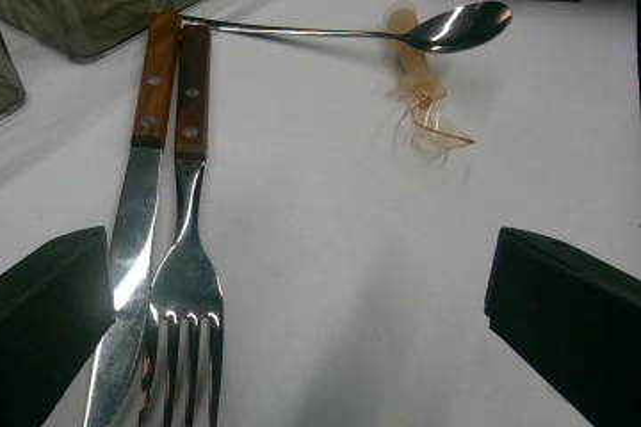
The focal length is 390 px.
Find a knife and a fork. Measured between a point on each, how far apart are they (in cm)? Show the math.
Knife: pixel (118, 351), depth ≈ 11.4 cm
Fork: pixel (186, 289), depth ≈ 12.8 cm
Difference across the image ≈ 2.3 cm
Depth difference = 12.8 - 11.4 = 1.4 cm
Straight-line distance = √(difference across the image² + depth difference²) = √(2.3² + 1.4²) = 2.7 cm
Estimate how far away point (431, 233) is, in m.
0.16
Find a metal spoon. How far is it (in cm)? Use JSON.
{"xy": [462, 29], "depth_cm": 19.9}
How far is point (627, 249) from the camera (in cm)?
16.6
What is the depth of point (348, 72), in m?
0.22
